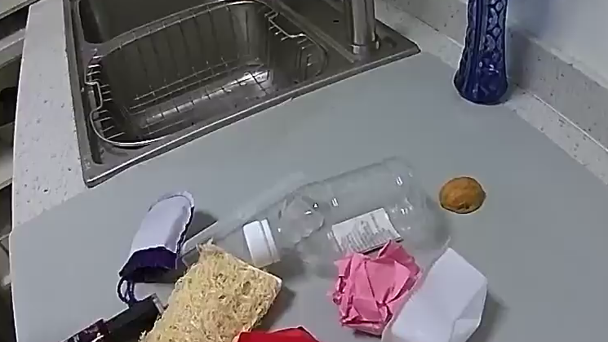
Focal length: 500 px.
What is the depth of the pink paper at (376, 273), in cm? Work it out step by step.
Actual span ~ 6.2 cm
Endpoints: (341, 322), (398, 243)
Span in the image = sqrt((398 - 341)**2 + (322 - 243)**2) = 97 px
Distance = focal length * actual span / span in the image = 500 * 6.2 / 97 = 32.0 cm
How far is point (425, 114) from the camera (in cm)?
47.9
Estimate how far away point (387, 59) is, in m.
0.55
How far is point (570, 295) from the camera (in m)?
0.33
